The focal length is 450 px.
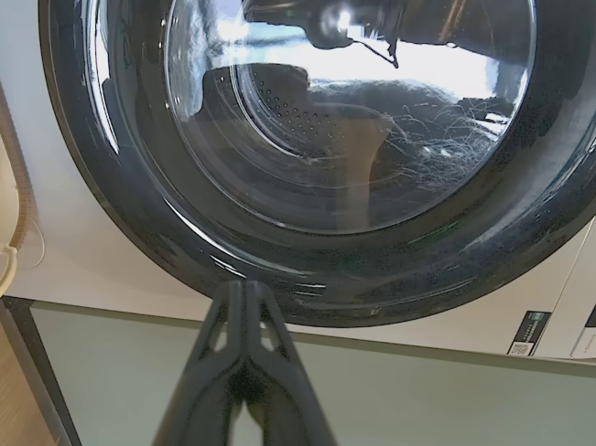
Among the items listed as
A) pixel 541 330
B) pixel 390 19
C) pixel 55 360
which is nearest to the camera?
pixel 390 19

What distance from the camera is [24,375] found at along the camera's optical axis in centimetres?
70.2

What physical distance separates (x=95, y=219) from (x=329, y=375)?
34.3 centimetres

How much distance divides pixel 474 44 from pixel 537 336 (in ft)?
1.012

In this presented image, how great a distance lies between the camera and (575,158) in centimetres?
38.2

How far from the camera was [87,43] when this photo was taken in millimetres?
372

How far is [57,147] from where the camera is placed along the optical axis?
0.453 metres

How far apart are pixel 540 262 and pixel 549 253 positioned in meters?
0.011

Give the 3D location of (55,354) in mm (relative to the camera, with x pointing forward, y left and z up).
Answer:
(627, 362, -198)

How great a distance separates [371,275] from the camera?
46.0 centimetres

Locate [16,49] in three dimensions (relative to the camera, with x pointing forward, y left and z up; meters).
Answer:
(0.404, 0.274, 0.170)

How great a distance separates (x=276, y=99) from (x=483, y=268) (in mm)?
248

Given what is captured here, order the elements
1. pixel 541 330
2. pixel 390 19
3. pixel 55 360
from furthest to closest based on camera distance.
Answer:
pixel 55 360 > pixel 541 330 > pixel 390 19

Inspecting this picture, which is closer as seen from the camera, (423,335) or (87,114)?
(87,114)

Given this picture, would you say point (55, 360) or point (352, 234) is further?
point (55, 360)

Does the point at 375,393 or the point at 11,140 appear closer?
the point at 11,140

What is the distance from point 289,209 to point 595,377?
0.379 meters

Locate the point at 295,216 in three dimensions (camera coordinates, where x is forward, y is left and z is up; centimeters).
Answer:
(47.6, 0.4, 0.6)

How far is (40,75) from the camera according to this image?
0.415 m

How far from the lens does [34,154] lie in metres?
0.459

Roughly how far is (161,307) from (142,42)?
315 mm

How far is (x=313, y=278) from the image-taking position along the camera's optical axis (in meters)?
0.466

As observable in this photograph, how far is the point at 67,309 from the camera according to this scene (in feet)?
1.887
